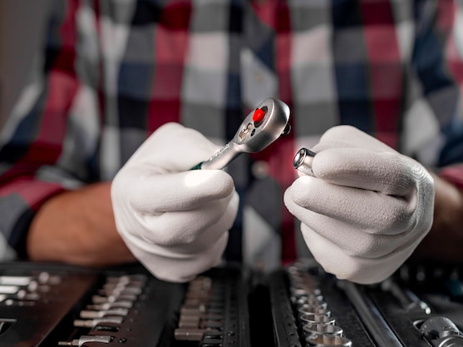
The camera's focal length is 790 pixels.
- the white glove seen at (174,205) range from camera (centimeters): 53.4
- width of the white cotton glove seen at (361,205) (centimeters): 10.1
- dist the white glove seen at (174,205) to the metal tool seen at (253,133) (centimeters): 9.5
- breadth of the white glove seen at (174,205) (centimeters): 9.0
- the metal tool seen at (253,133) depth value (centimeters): 47.0
